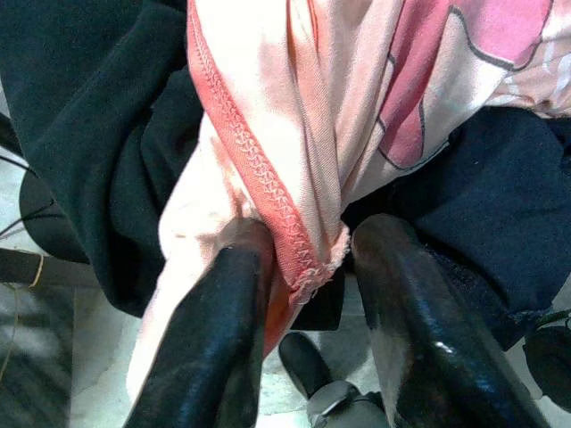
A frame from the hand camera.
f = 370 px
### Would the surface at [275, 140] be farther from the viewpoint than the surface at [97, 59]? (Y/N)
N

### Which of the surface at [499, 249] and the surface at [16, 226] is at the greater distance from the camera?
the surface at [16, 226]

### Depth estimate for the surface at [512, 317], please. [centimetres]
around 13.3 centimetres

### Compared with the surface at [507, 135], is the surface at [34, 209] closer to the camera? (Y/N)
N

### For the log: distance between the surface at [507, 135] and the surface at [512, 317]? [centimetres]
around 7.0 centimetres

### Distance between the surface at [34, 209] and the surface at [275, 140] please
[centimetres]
around 75.9 centimetres

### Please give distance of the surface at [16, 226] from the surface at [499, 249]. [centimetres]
around 84.2 centimetres

